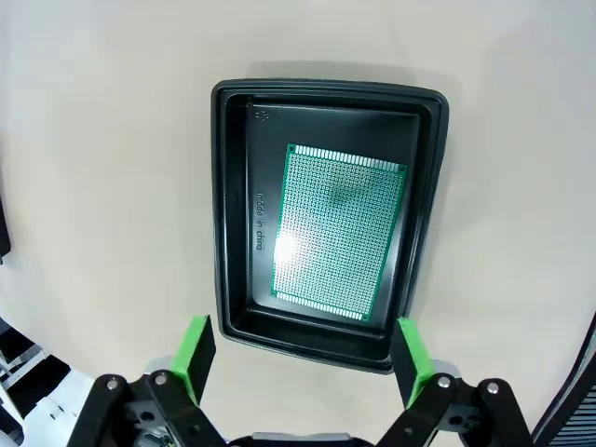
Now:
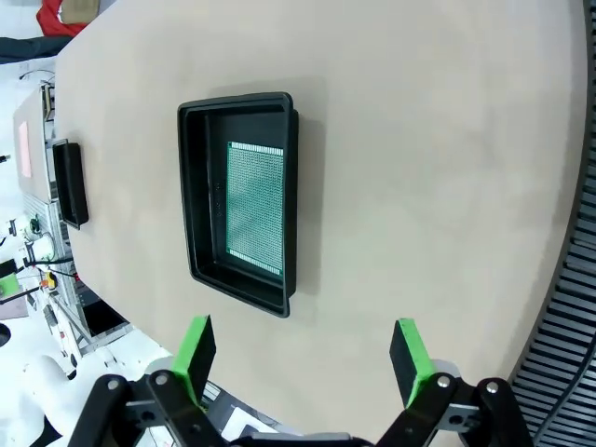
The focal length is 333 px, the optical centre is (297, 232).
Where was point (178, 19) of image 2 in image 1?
out of view
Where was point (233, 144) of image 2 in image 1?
[298, 149]
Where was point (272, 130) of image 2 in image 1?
[374, 134]
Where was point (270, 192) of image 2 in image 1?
[361, 217]
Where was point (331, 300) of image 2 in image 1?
[429, 337]
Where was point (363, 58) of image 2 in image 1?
[505, 65]
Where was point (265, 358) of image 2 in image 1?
[318, 409]
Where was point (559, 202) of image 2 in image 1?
out of view
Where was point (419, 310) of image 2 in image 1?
[523, 331]
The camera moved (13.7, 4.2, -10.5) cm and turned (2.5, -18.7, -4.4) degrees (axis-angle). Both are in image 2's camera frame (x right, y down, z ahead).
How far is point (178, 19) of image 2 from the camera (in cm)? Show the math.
Match in image 1: out of view, so can't triangulate
Depth by eye ≈ 31.7 cm
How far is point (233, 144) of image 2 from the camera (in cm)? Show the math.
Match in image 1: (298, 149)
Lens distortion: small
Corrected for the turn = (298, 149) rotated by (-2.5, 18.7, 4.4) degrees = (416, 165)
Parallax in x = 416 - 233 = 183 px
Pixels from centre = 416 - 297 = 119 px
Depth = (focal length × move right - pixels from centre × move ahead) / parallax = (333 × 13.7 - 119 × (-10.5)) / 183 = (4562.1 - (-1249.5)) / 183 = 5811.6 / 183 = 31.8 cm
